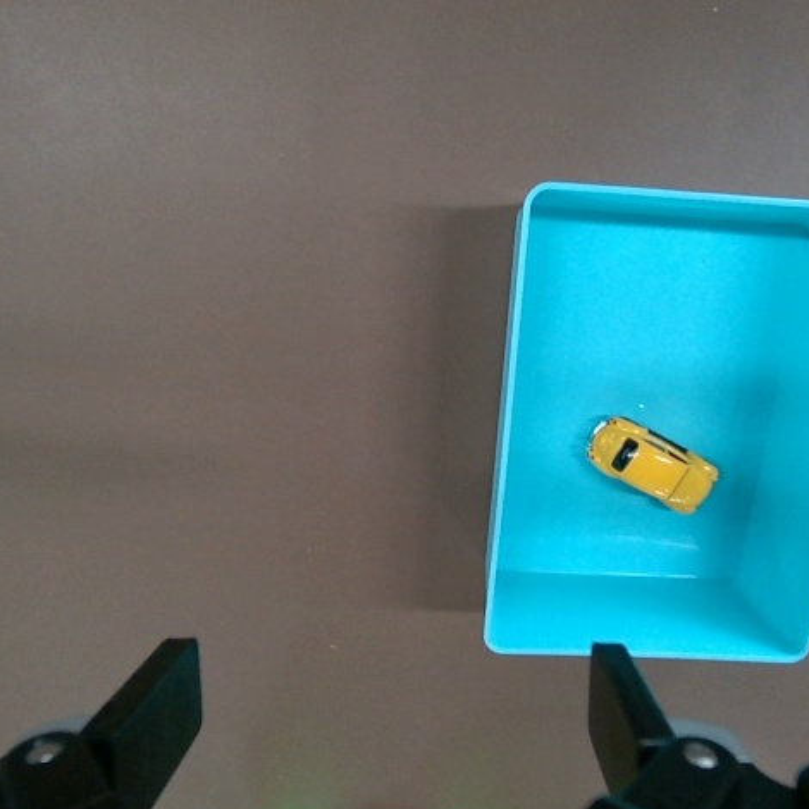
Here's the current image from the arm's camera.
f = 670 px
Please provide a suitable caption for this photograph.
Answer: A yellow toy car rests inside a blue bin on a brown surface, with two black gripper fingers visible below.
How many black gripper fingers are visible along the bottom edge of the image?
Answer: Two gripper fingers
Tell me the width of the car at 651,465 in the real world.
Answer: 0.043 m
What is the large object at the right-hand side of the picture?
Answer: A blue plastic bin
